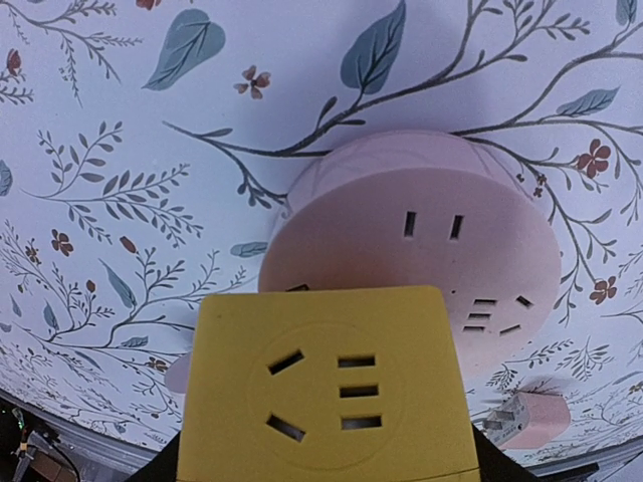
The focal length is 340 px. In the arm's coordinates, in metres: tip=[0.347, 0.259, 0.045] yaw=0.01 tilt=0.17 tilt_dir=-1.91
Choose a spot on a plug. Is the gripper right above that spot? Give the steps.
Plug: at (529, 419)
Spot straight below the gripper: (333, 288)
Gap right in the image ≈ 0.119 m
Gap up in the image ≈ -0.084 m
Image right, in the arm's axes = (cos(yaw), sin(yaw)) = (cos(0.01), sin(0.01)) = (1.000, 0.010)
Image up, in the arm's axes = (-sin(yaw), cos(yaw)) = (-0.010, 1.000)
Move = gap right · image right + gap up · image up = 0.119 · (1.000, 0.010) + (-0.084) · (-0.010, 1.000) = (0.120, -0.083) m
Goal = tip + move = (0.347, 0.259) + (0.120, -0.083) = (0.467, 0.176) m
Length of the move = √(0.120² + (-0.083)²) = 0.146 m
Lined up (within 0.02 m)? 0.146 ≥ 0.02, so no
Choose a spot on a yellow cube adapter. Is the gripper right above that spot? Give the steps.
Yellow cube adapter: at (317, 386)
Spot straight below the gripper: (333, 288)
Gap right in the image ≈ -0.001 m
Gap up in the image ≈ 0.037 m (measured parallel to the ground, though from here the point appears below the landing spot)
Image right, in the arm's axes = (cos(yaw), sin(yaw)) = (cos(0.01), sin(0.01)) = (1.000, 0.010)
Image up, in the arm's axes = (-sin(yaw), cos(yaw)) = (-0.010, 1.000)
Move = gap right · image right + gap up · image up = -0.001 · (1.000, 0.010) + 0.037 · (-0.010, 1.000) = (-0.001, 0.037) m
Goal = tip + move = (0.347, 0.259) + (-0.001, 0.037) = (0.346, 0.296) m
Length of the move = √((-0.001)² + 0.037²) = 0.037 m
Lined up (within 0.02 m)? 0.037 ≥ 0.02, so no
